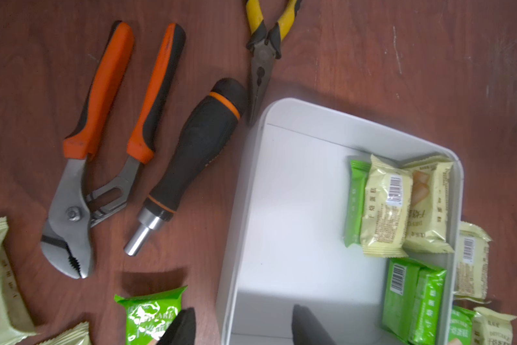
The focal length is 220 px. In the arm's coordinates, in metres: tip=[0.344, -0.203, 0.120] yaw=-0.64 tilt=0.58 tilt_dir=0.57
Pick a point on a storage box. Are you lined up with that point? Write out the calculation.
Storage box: at (290, 263)
Spot straight below the gripper: (221, 261)
Error right in the image ~ 0.067 m
Error up in the image ~ -0.008 m
Image right, in the arm's axes = (cos(yaw), sin(yaw)) = (cos(-0.64), sin(-0.64)) = (0.802, -0.597)
Image up, in the arm's axes = (-sin(yaw), cos(yaw)) = (0.597, 0.802)
Move = error right * image right + error up * image up = 0.067 * (0.802, -0.597) + (-0.008) * (0.597, 0.802) = (0.049, -0.046) m
New position = tip + move = (0.344, -0.203) + (0.049, -0.046) = (0.393, -0.249) m
Distance to move = sqrt(0.049**2 + (-0.046)**2) = 0.067 m
Lined up (within 0.02 m)? 0.067 >= 0.02, so no
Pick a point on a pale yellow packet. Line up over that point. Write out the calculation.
Pale yellow packet: at (389, 181)
Spot straight below the gripper: (221, 261)
Error right in the image ~ 0.150 m
Error up in the image ~ 0.064 m
Image right, in the arm's axes = (cos(yaw), sin(yaw)) = (cos(-0.64), sin(-0.64)) = (0.802, -0.597)
Image up, in the arm's axes = (-sin(yaw), cos(yaw)) = (0.597, 0.802)
Move = error right * image right + error up * image up = 0.150 * (0.802, -0.597) + 0.064 * (0.597, 0.802) = (0.159, -0.038) m
New position = tip + move = (0.344, -0.203) + (0.159, -0.038) = (0.503, -0.241) m
Distance to move = sqrt(0.159**2 + (-0.038)**2) = 0.163 m
Lined up before the move (within 0.02 m)? 0.163 >= 0.02, so no
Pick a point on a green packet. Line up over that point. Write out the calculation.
Green packet: at (359, 166)
Spot straight below the gripper: (221, 261)
Error right in the image ~ 0.138 m
Error up in the image ~ 0.081 m
Image right, in the arm's axes = (cos(yaw), sin(yaw)) = (cos(-0.64), sin(-0.64)) = (0.802, -0.597)
Image up, in the arm's axes = (-sin(yaw), cos(yaw)) = (0.597, 0.802)
Move = error right * image right + error up * image up = 0.138 * (0.802, -0.597) + 0.081 * (0.597, 0.802) = (0.159, -0.017) m
New position = tip + move = (0.344, -0.203) + (0.159, -0.017) = (0.503, -0.220) m
Distance to move = sqrt(0.159**2 + (-0.017)**2) = 0.160 m
Lined up before the move (within 0.02 m)? 0.160 >= 0.02, so no
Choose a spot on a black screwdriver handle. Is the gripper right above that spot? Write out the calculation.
Black screwdriver handle: at (210, 125)
Spot straight below the gripper: (221, 261)
Error right in the image ~ -0.011 m
Error up in the image ~ 0.102 m
Image right, in the arm's axes = (cos(yaw), sin(yaw)) = (cos(-0.64), sin(-0.64)) = (0.802, -0.597)
Image up, in the arm's axes = (-sin(yaw), cos(yaw)) = (0.597, 0.802)
Move = error right * image right + error up * image up = -0.011 * (0.802, -0.597) + 0.102 * (0.597, 0.802) = (0.052, 0.088) m
New position = tip + move = (0.344, -0.203) + (0.052, 0.088) = (0.396, -0.115) m
Distance to move = sqrt(0.052**2 + 0.088**2) = 0.102 m
Lined up (within 0.02 m)? 0.102 >= 0.02, so no
